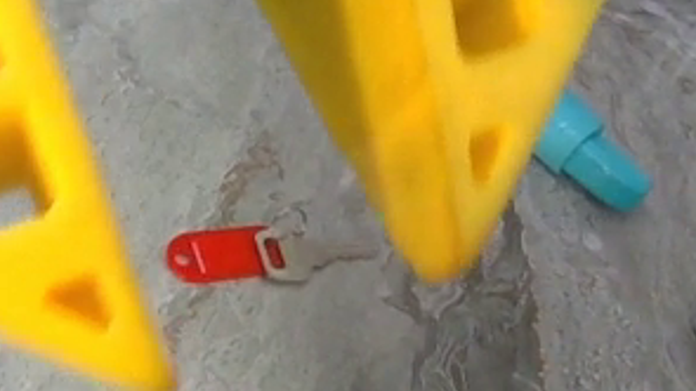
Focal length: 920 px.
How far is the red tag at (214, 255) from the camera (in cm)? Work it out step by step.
Actual size ≈ 4.2 cm
Endpoints: (168, 261), (276, 248)
Size in pixels = √((276 - 168)² + (261 - 248)²) = 109 px
Depth = focal length · actual size / size in pixels = 920 · 4.2 / 109 = 35.4 cm
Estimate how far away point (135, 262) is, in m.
0.338
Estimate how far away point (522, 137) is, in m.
0.101
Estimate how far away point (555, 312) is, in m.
0.386
